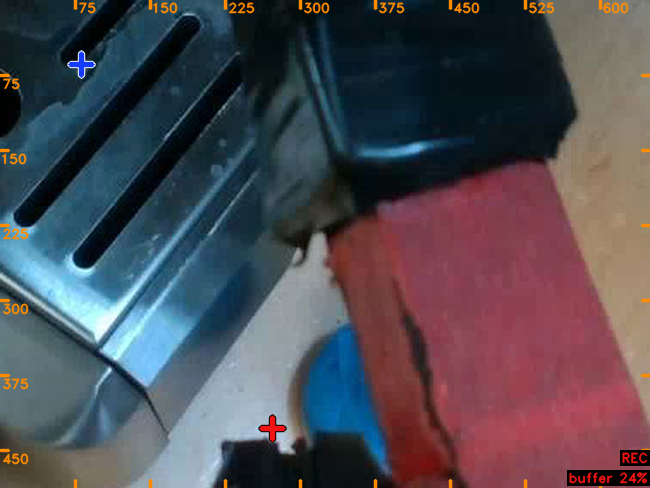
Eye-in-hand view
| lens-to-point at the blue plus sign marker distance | 23.8cm. |
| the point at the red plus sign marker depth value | 28.0cm. |
